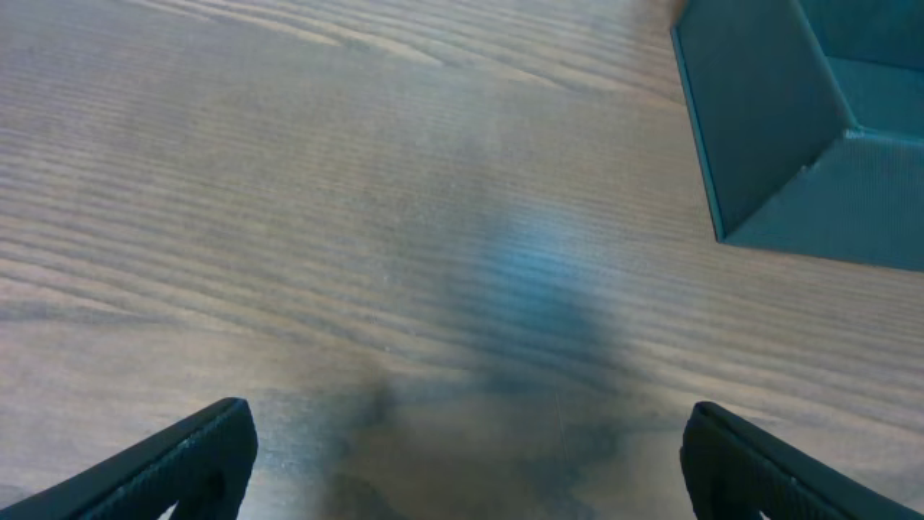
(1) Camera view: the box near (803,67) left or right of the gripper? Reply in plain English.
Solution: Aligning the TCP with the box near (803,67) requires a shift to the right.
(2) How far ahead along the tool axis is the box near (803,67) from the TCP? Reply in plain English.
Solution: The along-axis distance from the fingertips to the box near (803,67) works out to 13.8 cm.
